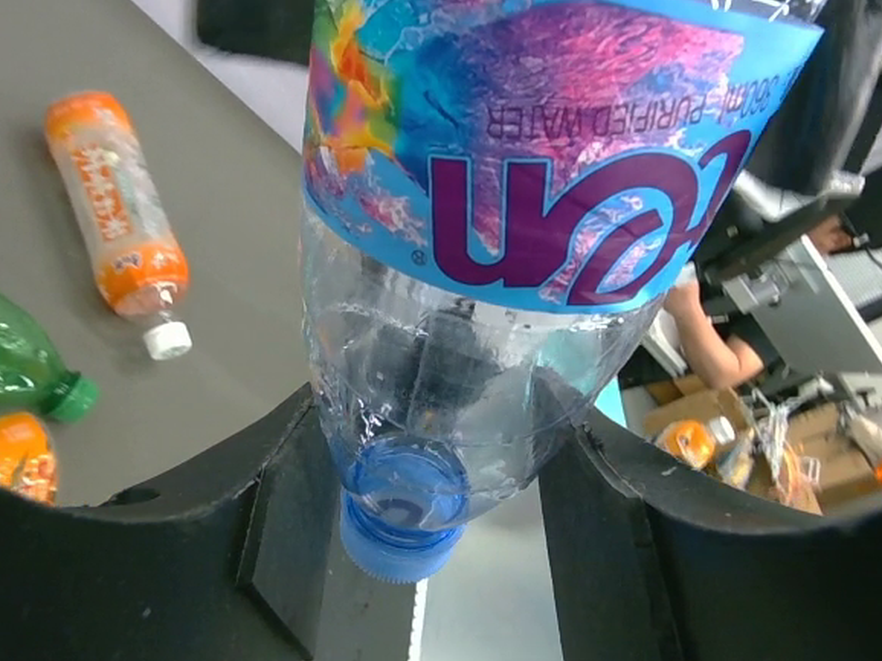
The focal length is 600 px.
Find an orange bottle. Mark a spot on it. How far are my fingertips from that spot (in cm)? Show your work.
Where the fingertips would meet: at (437, 383), depth ≈ 14.9 cm
Orange bottle: at (692, 441), depth ≈ 79.7 cm
Forward = object depth - fingertip depth = 79.7 - 14.9 = 64.8 cm
Right of the fingertips ≈ 34.7 cm
Down from the fingertips ≈ 16.3 cm
Total distance = sqrt(forward^2 + right^2 + down^2) = sqrt(64.8^2 + 34.7^2 + 16.3^2) = 75.3 cm
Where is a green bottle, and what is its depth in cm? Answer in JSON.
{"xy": [0, 359], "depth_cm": 34.3}
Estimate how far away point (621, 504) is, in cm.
7.0
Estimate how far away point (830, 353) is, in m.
1.040
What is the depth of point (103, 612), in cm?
5.1
